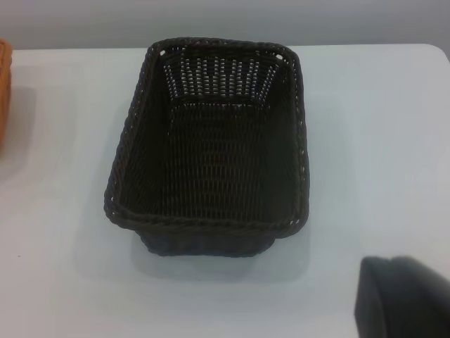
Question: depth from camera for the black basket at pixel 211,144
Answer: ~57.4 centimetres

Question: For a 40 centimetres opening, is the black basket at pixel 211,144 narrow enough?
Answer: Yes

